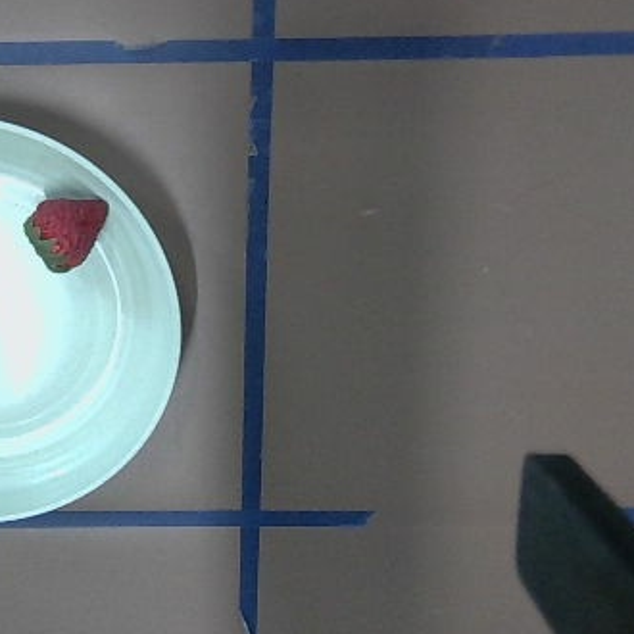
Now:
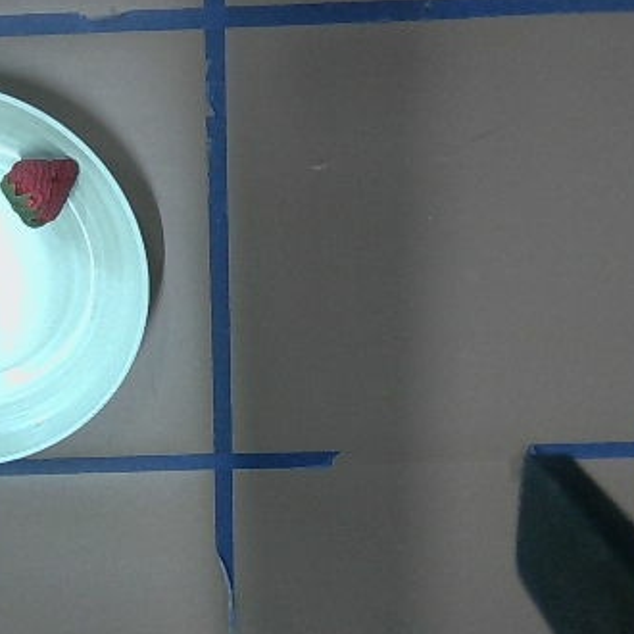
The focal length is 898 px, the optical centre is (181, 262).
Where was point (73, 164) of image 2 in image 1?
[103, 205]
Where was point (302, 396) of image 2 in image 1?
[339, 454]
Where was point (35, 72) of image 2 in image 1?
[65, 103]
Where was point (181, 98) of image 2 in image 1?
[222, 136]
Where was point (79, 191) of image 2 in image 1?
[108, 233]
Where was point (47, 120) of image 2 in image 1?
[74, 157]
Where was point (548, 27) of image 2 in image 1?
[622, 70]
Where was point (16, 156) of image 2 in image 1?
[41, 194]
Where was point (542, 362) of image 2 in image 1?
[597, 423]
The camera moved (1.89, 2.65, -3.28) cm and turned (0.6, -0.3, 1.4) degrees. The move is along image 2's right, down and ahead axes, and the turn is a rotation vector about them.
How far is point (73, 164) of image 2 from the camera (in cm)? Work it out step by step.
Same point in image 1: (103, 205)
Lens distortion: small
Without the rotation = (103, 205) rotated by (-0.6, 0.3, -1.4) degrees = (107, 216)
Shift in y = 216 − 164 = 52 px
Pixels from centre = 216 − 262 = -46 px
Depth = (focal length × move down − pixels from centre × move ahead) / shift = (898 × 2.65 − (-46) × (-3.28)) / 52 = (2379.7 − 150.88) / 52 = 2228.82 / 52 = 42.9 cm
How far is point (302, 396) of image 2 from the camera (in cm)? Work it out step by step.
Same point in image 1: (339, 454)
Lens distortion: small
Without the rotation = (339, 454) rotated by (-0.6, 0.3, -1.4) degrees = (349, 460)
Shift in y = 460 − 396 = 64 px
Pixels from centre = 460 − 262 = 198 px
Depth = (focal length × move down − pixels from centre × move ahead) / shift = (898 × 2.65 − 198 × (-3.28)) / 64 = (2379.7 − (-649.44)) / 64 = 3029.14 / 64 = 47.3 cm
